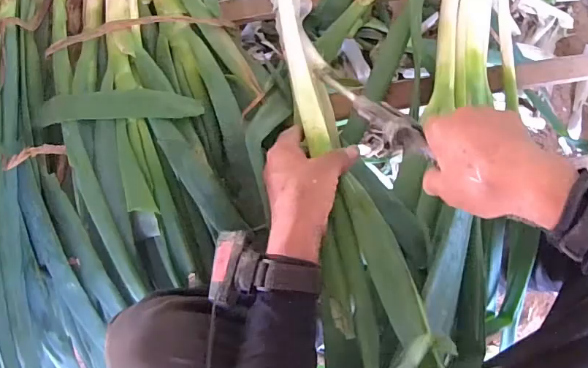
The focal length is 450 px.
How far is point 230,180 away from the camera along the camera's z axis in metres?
0.608

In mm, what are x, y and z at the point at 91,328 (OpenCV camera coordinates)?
(-258, 184, 508)

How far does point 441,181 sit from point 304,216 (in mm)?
123

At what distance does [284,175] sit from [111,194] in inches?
9.31

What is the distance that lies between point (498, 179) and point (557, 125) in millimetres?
630

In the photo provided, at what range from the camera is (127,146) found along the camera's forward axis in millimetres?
540

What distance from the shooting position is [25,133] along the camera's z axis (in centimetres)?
49.8

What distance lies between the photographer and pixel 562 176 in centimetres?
29.4

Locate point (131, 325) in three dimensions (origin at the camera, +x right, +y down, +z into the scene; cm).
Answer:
(-14.5, 12.6, 36.9)

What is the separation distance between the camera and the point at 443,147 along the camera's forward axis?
0.353m

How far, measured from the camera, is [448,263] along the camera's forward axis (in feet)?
1.362

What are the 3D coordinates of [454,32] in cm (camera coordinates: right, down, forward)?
(23.0, -21.8, 59.4)

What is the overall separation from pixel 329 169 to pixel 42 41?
458 millimetres

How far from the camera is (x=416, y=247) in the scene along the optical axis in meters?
0.493

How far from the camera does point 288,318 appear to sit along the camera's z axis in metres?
0.369

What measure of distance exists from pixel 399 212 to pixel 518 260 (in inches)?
8.86

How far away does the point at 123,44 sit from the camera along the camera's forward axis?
0.556m
